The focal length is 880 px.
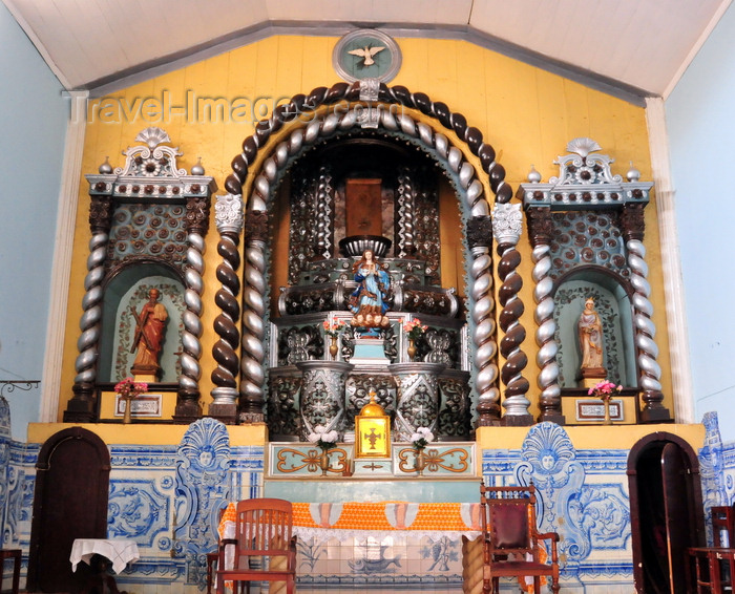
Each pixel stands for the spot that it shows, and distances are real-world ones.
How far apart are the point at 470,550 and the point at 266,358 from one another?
3699 millimetres

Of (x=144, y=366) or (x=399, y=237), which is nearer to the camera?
(x=144, y=366)

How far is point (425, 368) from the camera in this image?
422 inches

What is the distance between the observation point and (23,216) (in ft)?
31.3

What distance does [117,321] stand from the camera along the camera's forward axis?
1107 cm

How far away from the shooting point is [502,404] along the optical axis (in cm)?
1027

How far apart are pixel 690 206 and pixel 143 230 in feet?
21.4

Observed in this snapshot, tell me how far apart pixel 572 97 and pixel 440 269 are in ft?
9.75

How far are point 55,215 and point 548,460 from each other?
640cm

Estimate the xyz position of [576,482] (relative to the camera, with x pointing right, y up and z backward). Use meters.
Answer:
(2.28, -2.01, -9.58)

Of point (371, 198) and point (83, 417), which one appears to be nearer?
point (83, 417)

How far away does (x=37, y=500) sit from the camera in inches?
373

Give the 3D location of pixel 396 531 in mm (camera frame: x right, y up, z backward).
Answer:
(253, -2056, -7723)

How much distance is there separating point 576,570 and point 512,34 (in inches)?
255

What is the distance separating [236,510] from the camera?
7.52 metres

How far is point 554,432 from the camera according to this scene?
975 cm

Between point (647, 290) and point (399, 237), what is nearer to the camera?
point (647, 290)

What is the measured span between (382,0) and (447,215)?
328 centimetres

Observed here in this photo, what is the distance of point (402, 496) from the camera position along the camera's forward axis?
30.2 ft

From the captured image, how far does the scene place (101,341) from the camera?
1048 cm

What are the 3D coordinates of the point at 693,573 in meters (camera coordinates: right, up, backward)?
(3.37, -2.86, -9.10)
